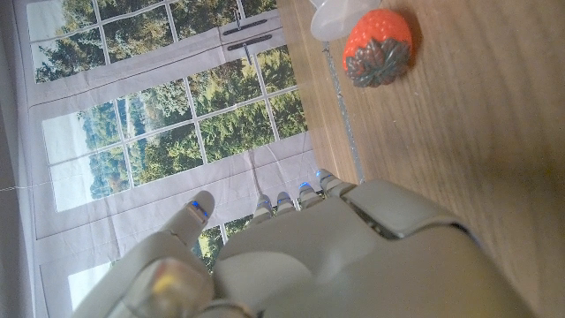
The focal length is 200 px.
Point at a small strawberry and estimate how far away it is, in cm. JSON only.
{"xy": [377, 51], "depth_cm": 11.6}
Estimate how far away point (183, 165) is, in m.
0.516
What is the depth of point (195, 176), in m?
0.513
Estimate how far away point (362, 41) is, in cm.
12.0
